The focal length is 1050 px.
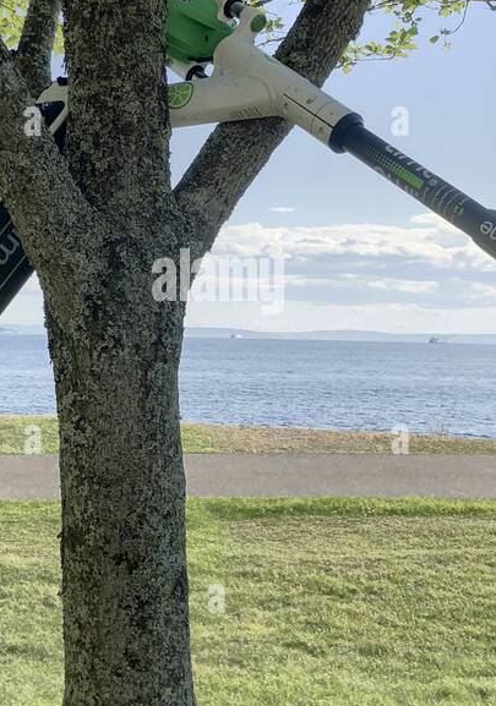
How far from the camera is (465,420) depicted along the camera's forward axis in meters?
53.9

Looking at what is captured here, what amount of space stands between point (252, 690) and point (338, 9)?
557 cm

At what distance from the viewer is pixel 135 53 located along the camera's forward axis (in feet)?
8.47

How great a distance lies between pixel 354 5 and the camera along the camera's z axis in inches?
118

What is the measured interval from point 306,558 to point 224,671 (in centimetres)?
253

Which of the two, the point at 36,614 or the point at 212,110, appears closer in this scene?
the point at 212,110

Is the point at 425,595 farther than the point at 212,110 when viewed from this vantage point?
Yes

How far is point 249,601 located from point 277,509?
8.79 ft

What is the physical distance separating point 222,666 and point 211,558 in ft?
6.87

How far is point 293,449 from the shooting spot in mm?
16345

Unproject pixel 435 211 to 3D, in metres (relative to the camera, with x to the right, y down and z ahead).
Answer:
(0.44, -0.34, 2.50)

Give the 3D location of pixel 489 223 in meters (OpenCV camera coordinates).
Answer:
(0.55, -0.30, 2.40)

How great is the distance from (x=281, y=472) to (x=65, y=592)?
11.1 metres

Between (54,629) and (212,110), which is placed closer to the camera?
(212,110)

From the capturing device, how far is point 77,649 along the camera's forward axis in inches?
99.9

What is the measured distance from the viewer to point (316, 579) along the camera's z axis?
378 inches

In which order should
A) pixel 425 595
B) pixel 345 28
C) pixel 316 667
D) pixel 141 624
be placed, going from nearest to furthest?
pixel 141 624 < pixel 345 28 < pixel 316 667 < pixel 425 595

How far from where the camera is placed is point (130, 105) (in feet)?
8.47

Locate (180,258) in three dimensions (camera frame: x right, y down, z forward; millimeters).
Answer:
(-170, -237, 2628)

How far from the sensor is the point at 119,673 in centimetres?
248

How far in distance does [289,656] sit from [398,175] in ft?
20.1

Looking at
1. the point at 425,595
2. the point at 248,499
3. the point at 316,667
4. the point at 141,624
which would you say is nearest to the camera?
the point at 141,624

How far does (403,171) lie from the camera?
2.56 meters
